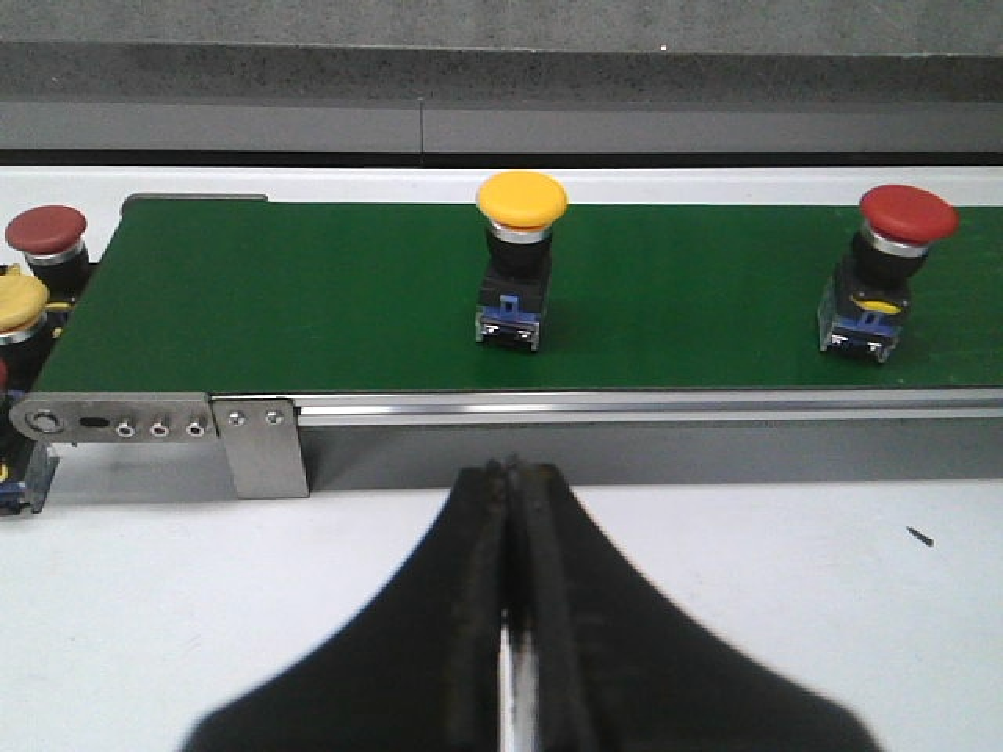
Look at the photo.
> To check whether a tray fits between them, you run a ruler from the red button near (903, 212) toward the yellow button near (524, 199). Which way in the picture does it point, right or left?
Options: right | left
left
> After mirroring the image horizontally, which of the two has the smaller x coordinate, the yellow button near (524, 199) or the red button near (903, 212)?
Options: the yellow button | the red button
the red button
